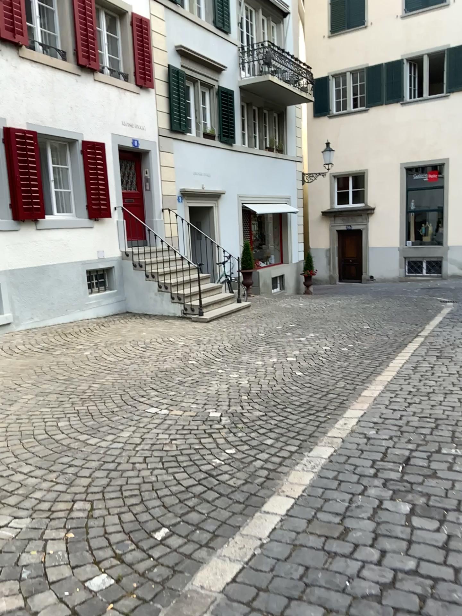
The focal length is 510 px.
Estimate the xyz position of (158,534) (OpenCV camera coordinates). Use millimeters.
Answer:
(-348, 1084, 2432)

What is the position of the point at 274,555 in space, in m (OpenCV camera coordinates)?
(0.19, 1.09, 2.24)

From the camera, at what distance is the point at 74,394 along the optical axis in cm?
464

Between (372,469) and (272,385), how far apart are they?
6.42 feet

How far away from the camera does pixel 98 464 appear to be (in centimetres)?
322

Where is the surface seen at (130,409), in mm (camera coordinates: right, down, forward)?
(-855, 863, 4289)

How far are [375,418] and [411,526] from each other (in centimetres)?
156

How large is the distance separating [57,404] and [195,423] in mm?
1272

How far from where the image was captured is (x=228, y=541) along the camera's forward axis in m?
2.37

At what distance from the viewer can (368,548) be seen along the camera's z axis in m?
2.26

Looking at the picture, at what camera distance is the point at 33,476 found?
3031 mm

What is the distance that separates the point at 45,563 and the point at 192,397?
97.9 inches

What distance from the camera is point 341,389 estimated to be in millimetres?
4730

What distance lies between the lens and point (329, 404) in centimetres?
435

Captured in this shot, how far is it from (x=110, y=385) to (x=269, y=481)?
243 centimetres

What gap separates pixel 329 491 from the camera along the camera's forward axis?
2822mm

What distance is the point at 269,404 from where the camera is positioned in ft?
14.4
